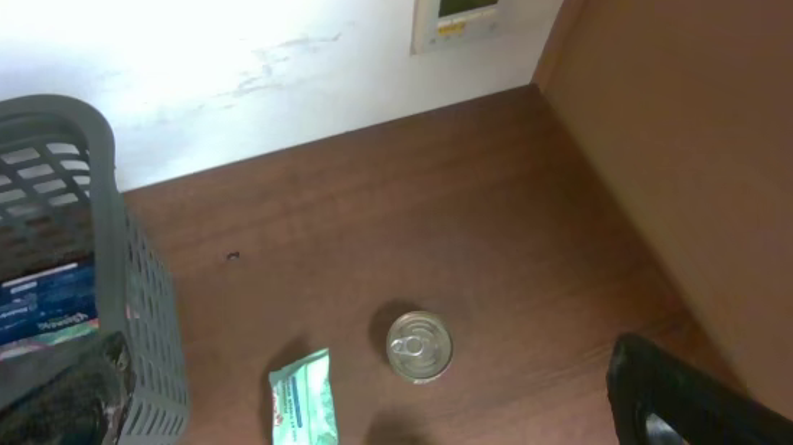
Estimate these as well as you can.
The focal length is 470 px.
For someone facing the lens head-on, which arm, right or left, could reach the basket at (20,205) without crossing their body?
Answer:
right
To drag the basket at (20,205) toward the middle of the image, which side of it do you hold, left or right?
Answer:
right
